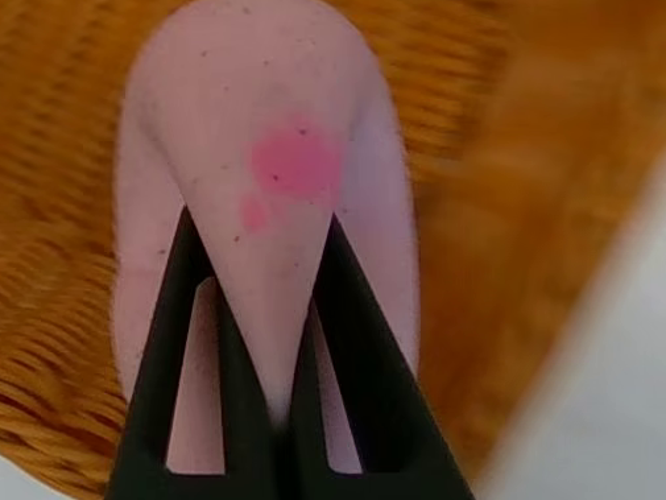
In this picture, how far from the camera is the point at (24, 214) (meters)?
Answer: 0.292
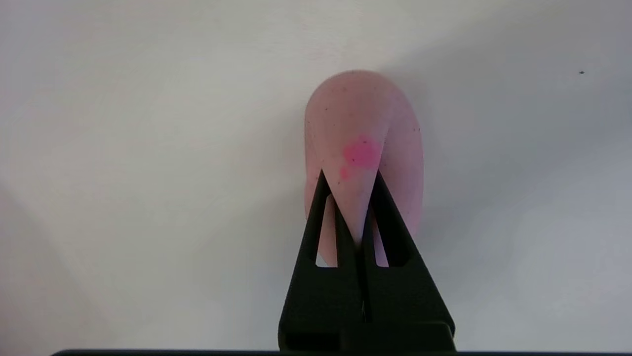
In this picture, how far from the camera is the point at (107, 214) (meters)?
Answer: 0.166
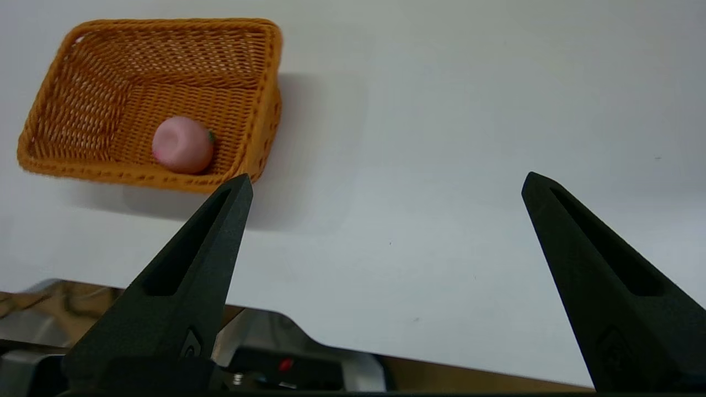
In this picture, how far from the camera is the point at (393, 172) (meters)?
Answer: 0.357
